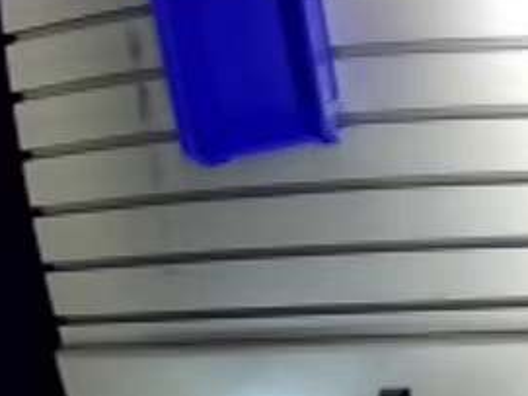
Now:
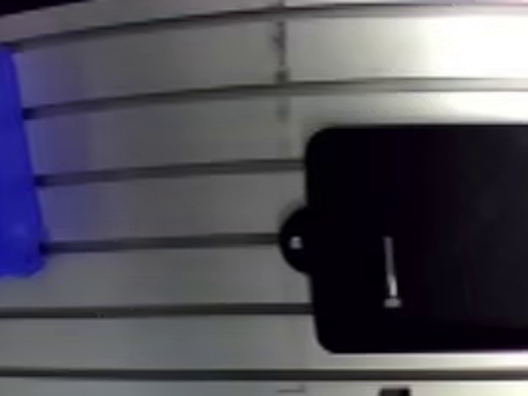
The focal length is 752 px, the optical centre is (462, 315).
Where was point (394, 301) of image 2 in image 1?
out of view
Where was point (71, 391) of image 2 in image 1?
[349, 267]
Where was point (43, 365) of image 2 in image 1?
[319, 242]
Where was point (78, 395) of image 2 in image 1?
[357, 270]
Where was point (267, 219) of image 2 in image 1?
out of view
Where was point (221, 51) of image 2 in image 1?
out of view
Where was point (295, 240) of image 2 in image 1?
out of view
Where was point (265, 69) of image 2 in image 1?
out of view
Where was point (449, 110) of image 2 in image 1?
out of view
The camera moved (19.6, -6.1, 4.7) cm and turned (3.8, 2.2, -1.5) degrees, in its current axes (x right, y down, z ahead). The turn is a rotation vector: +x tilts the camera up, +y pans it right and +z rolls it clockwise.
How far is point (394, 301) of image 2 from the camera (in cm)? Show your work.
Match in image 1: out of view, so can't triangulate
Depth by eye ≈ 49.3 cm
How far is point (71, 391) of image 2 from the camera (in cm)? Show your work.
Match in image 1: (349, 267)
Lens distortion: too large to triangulate
Depth by eye ≈ 52.5 cm
